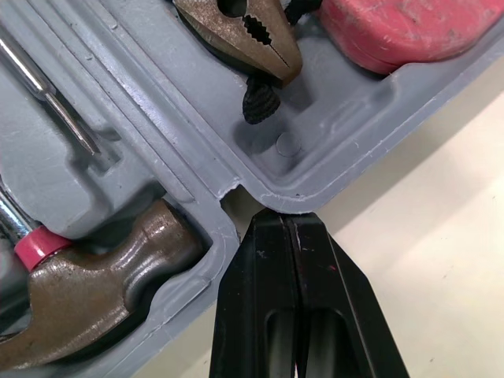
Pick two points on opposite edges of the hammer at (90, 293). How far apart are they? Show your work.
True span ≈ 2.7 cm
Edge pixels: (58, 249), (115, 326)
Apparent span = √((115 − 58)² + (326 − 249)²) = 96 px
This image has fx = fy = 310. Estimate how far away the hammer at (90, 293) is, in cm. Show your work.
Distance = focal length × true span ÷ apparent span = 310 × 2.7 ÷ 96 = 8.7 cm
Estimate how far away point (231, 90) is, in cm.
9.5
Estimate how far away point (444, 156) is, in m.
0.099
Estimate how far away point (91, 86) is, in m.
0.089
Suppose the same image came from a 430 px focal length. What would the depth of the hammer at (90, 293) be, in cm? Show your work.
Distance = focal length × true span ÷ apparent span = 430 × 2.7 ÷ 96 = 12.1 cm
